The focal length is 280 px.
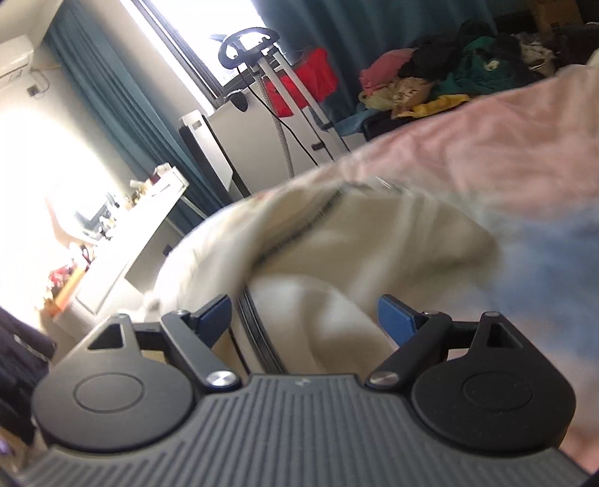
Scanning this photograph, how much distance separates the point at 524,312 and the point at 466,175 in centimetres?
20.9

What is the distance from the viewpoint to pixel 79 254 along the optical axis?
1161mm

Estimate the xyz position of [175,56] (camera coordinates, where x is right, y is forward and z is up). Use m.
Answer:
(-0.857, 1.430, 1.186)

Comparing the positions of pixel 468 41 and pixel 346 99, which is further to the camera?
pixel 346 99

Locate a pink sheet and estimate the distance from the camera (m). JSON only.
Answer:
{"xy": [468, 150], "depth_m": 0.341}

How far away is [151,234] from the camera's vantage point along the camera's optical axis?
139.6cm

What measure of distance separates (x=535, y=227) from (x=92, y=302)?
1.441 m

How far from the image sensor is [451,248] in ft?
0.829

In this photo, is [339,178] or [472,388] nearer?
[472,388]

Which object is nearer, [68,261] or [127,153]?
[68,261]

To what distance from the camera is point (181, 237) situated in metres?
2.058

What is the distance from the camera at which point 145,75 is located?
146.0 centimetres

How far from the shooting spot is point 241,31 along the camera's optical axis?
85.4 cm

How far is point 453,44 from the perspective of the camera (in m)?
0.825

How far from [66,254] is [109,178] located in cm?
70.3

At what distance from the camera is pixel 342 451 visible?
3.6cm

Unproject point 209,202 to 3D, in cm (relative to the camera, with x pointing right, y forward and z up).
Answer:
(-69.1, 193.1, 23.1)

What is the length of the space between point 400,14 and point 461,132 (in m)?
1.180
